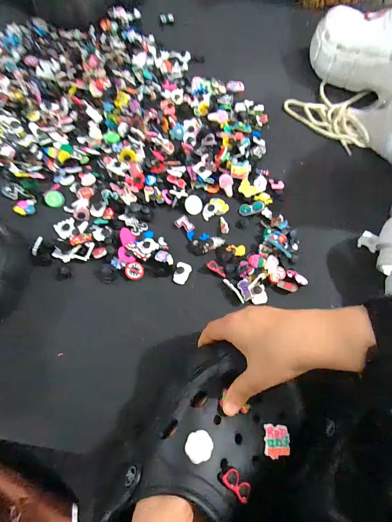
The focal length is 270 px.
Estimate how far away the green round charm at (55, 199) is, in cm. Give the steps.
Endpoints: (43, 198), (64, 198)
Real size ≈ 3.3 cm
Size in the image = 64 - 43 = 21 px
Depth = focal length * real size / size in the image = 270 * 3.3 / 21 = 42.4 cm
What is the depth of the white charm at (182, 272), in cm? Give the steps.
Endpoints: (185, 263), (177, 284)
Real size ≈ 3.3 cm
Size in the image = sqrt((185 - 177)^2 + (284 - 263)^2) = 22 px
Depth = focal length * real size / size in the image = 270 * 3.3 / 22 = 40.5 cm
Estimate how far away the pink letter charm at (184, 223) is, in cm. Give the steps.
Endpoints: (178, 218), (190, 231)
Real size ≈ 2.7 cm
Size in the image = sqrt((190 - 178)^2 + (231 - 218)^2) = 18 px
Depth = focal length * real size / size in the image = 270 * 2.7 / 18 = 40.5 cm
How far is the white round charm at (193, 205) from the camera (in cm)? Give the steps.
Endpoints: (193, 194), (193, 215)
Real size ≈ 3.2 cm
Size in the image = 215 - 194 = 21 px
Depth = focal length * real size / size in the image = 270 * 3.2 / 21 = 41.1 cm
